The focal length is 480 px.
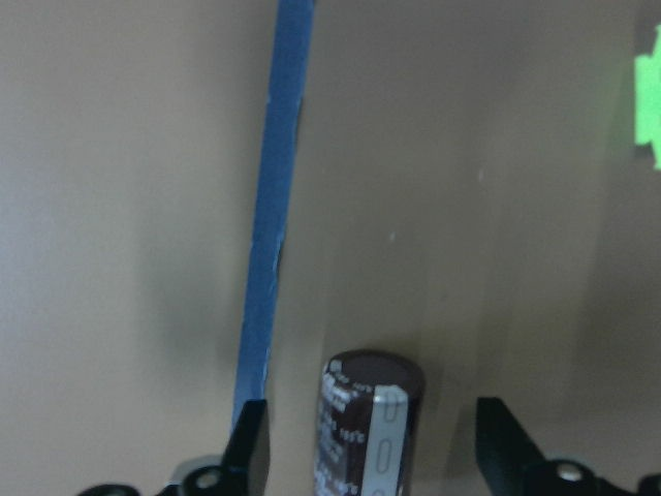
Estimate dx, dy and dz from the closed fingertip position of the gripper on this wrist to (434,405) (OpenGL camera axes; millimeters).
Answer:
(22, 5, 0)

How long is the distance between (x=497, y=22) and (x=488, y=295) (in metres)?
0.080

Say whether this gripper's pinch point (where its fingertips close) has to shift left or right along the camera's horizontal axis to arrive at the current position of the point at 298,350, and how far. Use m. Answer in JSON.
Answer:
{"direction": "left", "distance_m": 0.024}

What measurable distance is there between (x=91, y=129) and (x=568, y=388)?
0.172 meters

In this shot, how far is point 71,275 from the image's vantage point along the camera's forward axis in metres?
0.153

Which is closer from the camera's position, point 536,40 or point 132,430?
point 536,40

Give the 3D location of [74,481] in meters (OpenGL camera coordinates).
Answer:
(-0.093, -0.084, -0.171)

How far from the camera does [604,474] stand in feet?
0.542

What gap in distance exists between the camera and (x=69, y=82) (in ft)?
0.458

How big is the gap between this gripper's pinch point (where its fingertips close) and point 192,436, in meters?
0.062

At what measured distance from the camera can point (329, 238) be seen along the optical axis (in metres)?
0.149

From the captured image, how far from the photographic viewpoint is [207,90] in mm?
139

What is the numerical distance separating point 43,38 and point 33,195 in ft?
0.152

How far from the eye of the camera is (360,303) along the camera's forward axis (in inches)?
6.02

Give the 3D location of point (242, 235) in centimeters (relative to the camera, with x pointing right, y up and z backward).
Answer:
(-2.9, 0.4, -14.9)

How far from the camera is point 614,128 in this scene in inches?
5.47

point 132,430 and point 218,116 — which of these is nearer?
point 218,116

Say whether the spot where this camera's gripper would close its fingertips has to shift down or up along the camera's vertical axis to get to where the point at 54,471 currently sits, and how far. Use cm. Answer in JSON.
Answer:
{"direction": "down", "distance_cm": 2.2}

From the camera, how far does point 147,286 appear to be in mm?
153

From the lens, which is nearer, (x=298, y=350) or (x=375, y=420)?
(x=375, y=420)

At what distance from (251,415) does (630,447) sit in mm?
129

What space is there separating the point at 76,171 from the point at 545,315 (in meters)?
0.153

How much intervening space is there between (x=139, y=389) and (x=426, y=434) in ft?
0.323

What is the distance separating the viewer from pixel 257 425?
0.131 meters

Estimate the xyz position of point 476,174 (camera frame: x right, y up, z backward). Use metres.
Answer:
(0.042, 0.022, -0.143)
